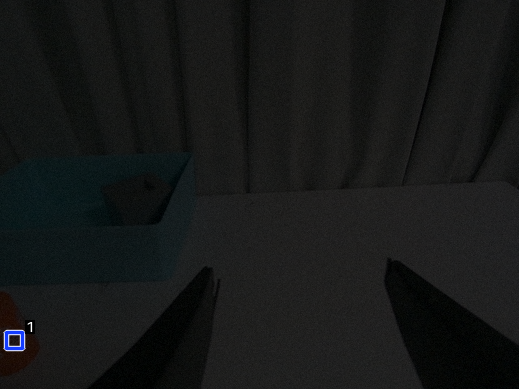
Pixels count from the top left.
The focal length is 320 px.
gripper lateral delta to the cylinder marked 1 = 26.5 cm left
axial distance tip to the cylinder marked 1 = 13.8 cm
